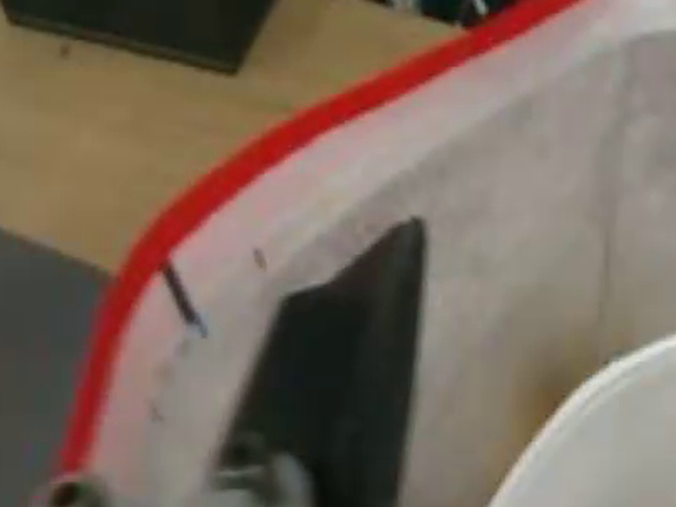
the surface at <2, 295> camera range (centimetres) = 58.0
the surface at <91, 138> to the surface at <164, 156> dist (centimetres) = 5.8
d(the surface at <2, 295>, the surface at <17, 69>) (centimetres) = 18.2
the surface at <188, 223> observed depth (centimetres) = 19.7
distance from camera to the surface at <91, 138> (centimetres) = 65.2
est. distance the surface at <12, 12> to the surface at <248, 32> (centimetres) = 19.2
